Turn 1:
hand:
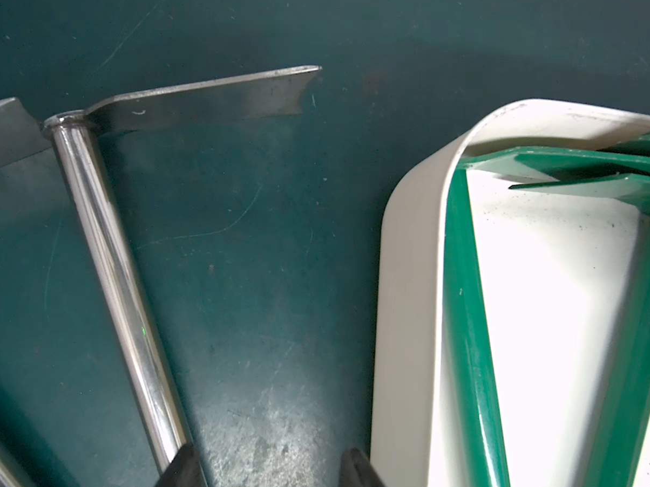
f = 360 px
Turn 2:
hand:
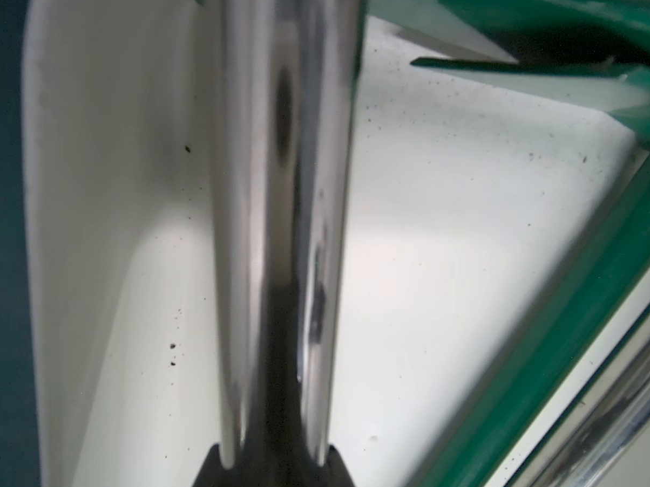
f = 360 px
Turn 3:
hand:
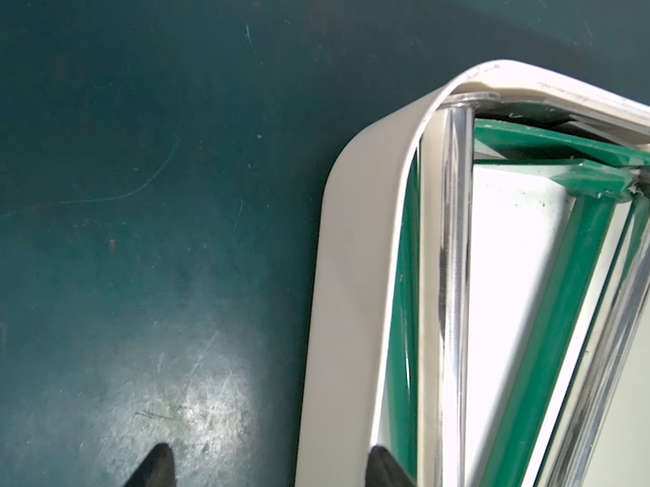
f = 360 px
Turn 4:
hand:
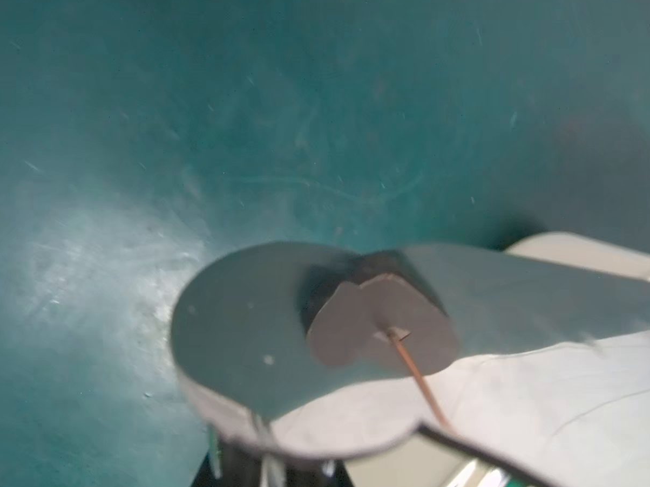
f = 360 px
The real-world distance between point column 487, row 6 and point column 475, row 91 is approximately 1.4in.
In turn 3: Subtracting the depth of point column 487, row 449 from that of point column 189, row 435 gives -3.9in.
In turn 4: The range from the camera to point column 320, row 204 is 8.1in.
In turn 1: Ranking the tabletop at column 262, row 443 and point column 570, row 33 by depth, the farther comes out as point column 570, row 33.
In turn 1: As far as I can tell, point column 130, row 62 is 7.8in from the camera.
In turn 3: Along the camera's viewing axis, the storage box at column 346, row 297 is 6.2in out.
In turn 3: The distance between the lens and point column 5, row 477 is 5.5in.
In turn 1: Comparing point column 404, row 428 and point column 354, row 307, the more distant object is point column 354, row 307.
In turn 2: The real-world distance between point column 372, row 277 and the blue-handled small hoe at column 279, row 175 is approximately 4.2in.
